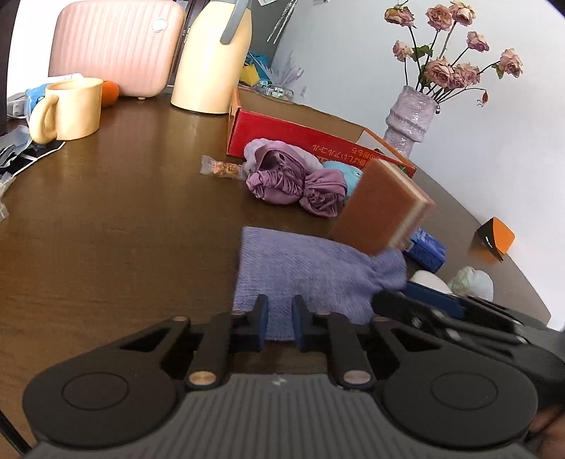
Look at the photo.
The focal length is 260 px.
**Question:** What's the distance from my viewpoint to the purple knit cloth near <304, 272>?
(A) 0.31 m (B) 0.17 m
**Answer:** (B) 0.17 m

**Question:** Looking at this photo, what's the depth of the table near <124, 219>?
(A) 0.20 m (B) 0.51 m (C) 0.82 m (D) 0.31 m
**Answer:** (A) 0.20 m

**Question:** What distance is the spot at pixel <260, 15> from the camera at?
(A) 1.47 m (B) 1.01 m (C) 3.13 m (D) 2.14 m
**Answer:** (D) 2.14 m

**Question:** Measure how far the purple knit cloth near <304, 272> and the spot at pixel <68, 267> are from each other.
(A) 0.17 m (B) 0.86 m (C) 0.29 m (D) 0.50 m
**Answer:** (A) 0.17 m

**Question:** Need depth of the red box near <300, 136> from the camera.
(A) 0.21 m (B) 0.35 m (C) 0.58 m (D) 0.12 m
**Answer:** (B) 0.35 m

